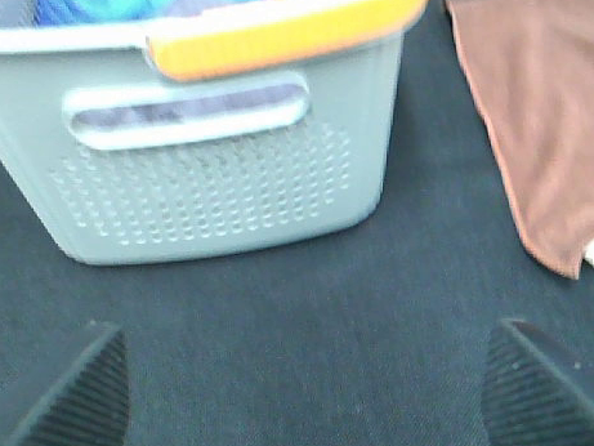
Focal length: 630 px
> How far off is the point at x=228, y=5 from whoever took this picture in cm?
48.2
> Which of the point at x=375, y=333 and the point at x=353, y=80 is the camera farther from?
point at x=375, y=333
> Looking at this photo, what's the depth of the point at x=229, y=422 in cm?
36.4
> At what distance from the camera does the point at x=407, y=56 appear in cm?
55.3
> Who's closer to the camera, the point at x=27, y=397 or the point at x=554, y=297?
point at x=27, y=397
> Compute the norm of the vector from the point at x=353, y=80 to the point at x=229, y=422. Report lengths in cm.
20.1
